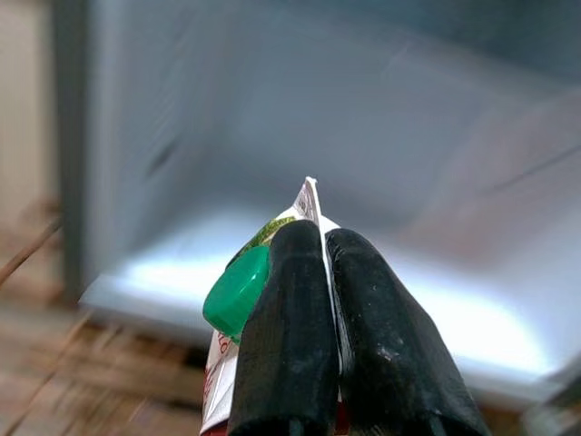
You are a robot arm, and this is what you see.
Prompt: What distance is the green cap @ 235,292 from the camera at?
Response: 4.0 inches.

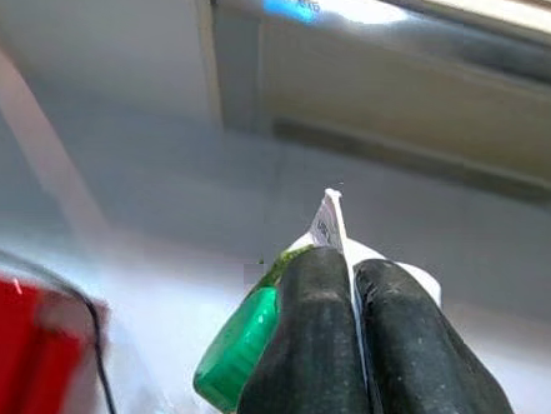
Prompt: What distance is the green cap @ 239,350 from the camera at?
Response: 3.9 inches.

